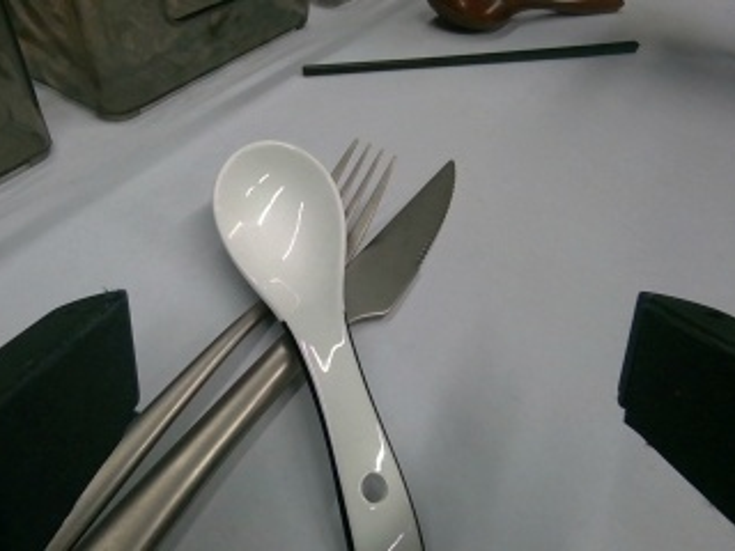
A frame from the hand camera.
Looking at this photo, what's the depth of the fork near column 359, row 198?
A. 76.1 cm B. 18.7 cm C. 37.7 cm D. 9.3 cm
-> B
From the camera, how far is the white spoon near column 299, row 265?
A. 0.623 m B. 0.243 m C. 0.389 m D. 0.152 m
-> D
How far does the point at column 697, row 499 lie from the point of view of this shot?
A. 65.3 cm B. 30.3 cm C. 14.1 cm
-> C
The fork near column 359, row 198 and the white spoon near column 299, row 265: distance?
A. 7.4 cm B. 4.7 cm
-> B
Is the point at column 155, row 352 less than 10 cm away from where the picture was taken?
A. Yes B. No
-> B
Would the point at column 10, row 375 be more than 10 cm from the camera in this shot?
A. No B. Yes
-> A
